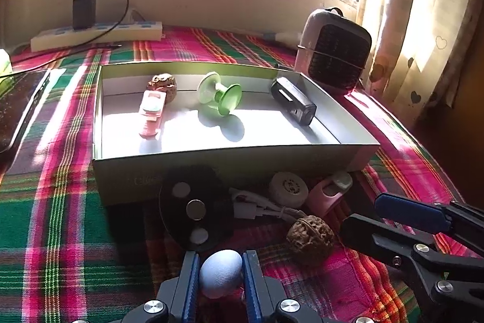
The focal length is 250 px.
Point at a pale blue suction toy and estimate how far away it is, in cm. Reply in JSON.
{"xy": [221, 273], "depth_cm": 10.8}
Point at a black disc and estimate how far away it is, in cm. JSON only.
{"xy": [194, 210], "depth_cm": 12.4}
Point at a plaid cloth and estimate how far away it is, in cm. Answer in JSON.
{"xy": [19, 228], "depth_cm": 11.7}
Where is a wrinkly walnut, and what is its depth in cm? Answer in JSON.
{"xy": [309, 235], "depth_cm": 13.6}
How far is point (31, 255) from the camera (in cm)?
11.0
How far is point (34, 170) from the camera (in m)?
0.147
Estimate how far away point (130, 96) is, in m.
0.224
